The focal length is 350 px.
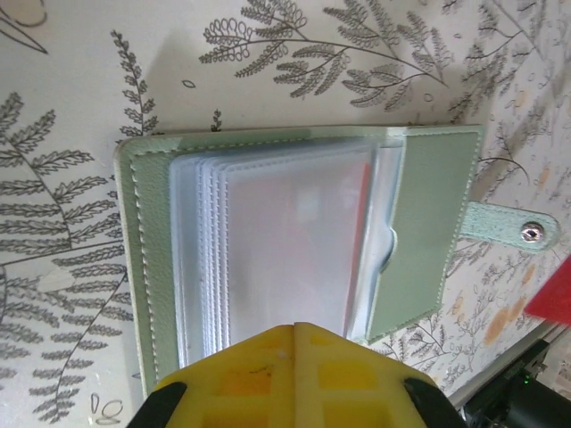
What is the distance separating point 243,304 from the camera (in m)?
0.105

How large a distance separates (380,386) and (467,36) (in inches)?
5.81

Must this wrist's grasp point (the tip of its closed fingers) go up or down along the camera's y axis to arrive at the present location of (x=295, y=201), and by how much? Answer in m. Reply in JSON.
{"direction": "up", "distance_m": 0.038}

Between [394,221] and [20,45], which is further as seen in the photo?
[394,221]

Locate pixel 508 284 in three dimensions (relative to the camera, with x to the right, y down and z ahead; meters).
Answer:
(0.186, 0.059, 0.290)

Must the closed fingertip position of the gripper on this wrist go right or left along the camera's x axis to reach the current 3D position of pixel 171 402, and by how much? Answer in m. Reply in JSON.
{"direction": "left", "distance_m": 0.022}

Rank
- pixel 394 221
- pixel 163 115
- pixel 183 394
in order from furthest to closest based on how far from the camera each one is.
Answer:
pixel 394 221, pixel 163 115, pixel 183 394

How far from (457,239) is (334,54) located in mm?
124

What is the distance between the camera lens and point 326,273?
12.5 cm

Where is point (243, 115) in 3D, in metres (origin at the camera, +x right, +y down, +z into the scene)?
(-0.013, -0.028, 0.097)

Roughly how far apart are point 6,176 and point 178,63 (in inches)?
1.74

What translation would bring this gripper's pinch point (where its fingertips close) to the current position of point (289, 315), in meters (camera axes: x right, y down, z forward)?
(-0.001, 0.000, 0.024)

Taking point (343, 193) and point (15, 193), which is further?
point (343, 193)

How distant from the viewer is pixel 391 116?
13.3 centimetres

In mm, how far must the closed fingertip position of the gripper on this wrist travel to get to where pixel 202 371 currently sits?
32

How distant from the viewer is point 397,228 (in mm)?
148

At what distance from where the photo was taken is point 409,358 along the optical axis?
0.719 ft

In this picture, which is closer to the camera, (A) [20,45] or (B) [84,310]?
(A) [20,45]

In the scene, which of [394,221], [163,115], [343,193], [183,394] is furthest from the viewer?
[394,221]

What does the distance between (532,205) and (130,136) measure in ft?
0.935

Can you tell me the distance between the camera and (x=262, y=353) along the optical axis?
0.075 metres

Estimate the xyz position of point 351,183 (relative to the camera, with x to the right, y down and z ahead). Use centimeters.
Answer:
(2.1, -1.1, 11.8)

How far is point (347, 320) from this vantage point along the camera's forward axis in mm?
146

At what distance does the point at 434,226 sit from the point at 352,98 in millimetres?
82

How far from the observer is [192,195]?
0.091 metres

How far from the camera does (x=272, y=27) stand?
0.093m
